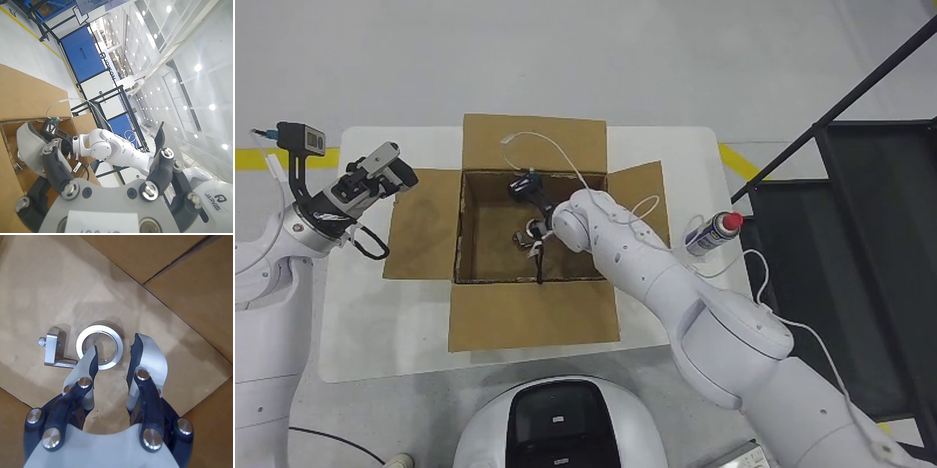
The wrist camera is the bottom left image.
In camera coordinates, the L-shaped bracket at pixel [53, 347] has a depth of 127 millimetres.
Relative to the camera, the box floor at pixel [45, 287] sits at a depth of 128 millimetres.
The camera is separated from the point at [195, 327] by 130 millimetres.
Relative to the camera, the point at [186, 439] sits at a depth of 66 millimetres.
